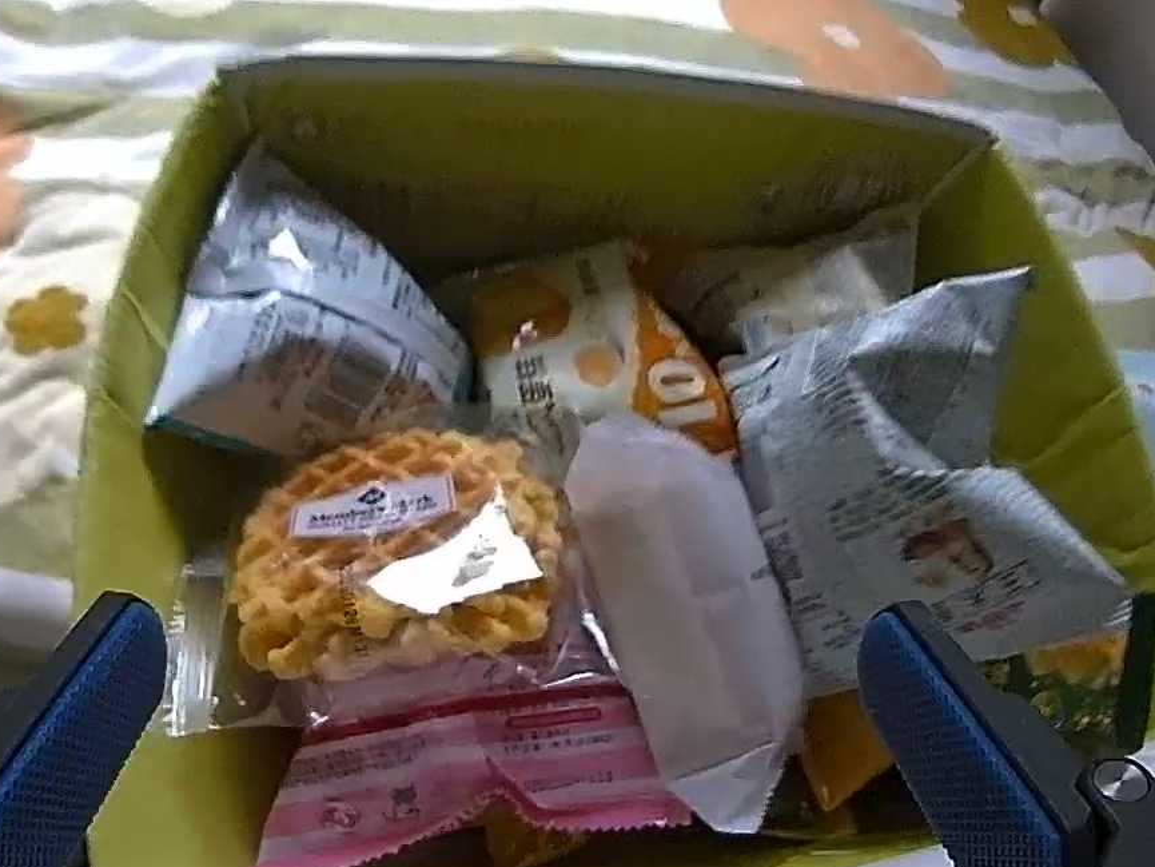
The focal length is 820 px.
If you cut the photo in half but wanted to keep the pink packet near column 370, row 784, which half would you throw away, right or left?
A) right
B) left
A
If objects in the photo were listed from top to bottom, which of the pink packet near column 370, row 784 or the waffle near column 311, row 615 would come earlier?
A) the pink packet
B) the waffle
B
